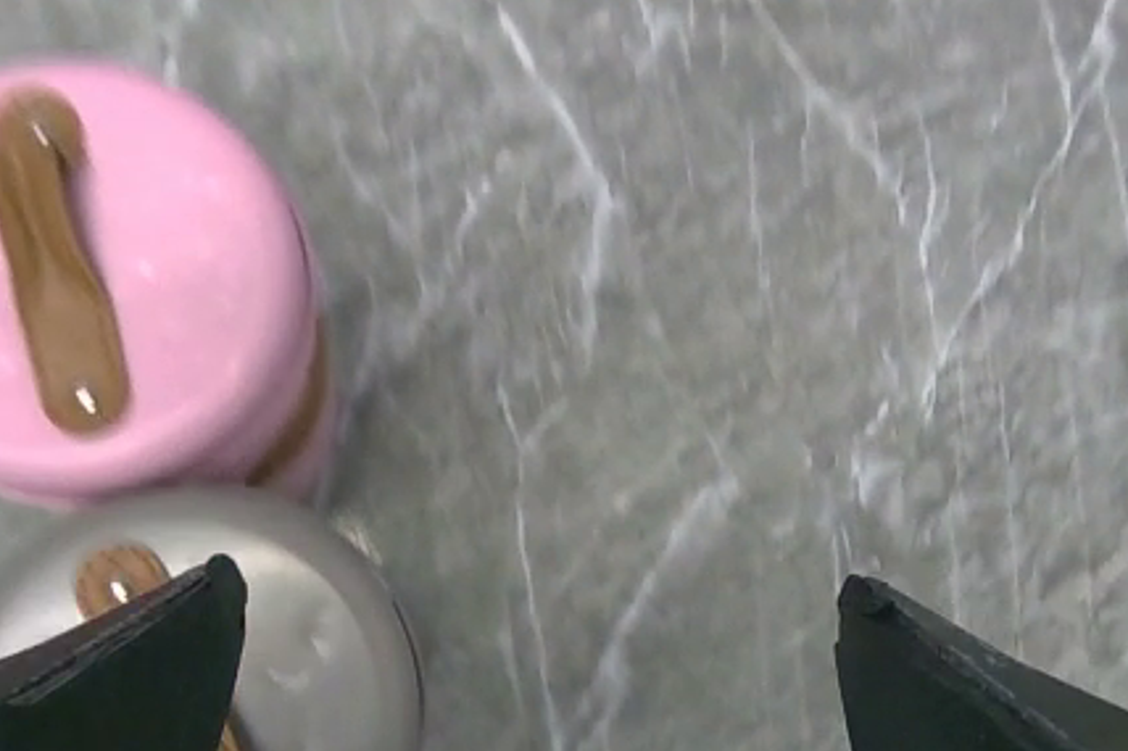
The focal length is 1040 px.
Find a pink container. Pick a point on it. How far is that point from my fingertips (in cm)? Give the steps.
Where the fingertips would meet: at (537, 596), depth ≈ 14.9 cm
Pink container: at (69, 270), depth ≈ 23.2 cm
Ahead = object depth - fingertip depth = 23.2 - 14.9 = 8.3 cm
Right of the fingertips ≈ -10.9 cm
Down from the fingertips ≈ -6.4 cm
Straight-line distance = √(ahead² + right² + down²) = √(8.3² + (-10.9)² + (-6.4)²) = 15.1 cm
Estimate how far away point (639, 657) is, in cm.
41.2
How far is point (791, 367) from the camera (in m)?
0.441
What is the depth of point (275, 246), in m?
0.250
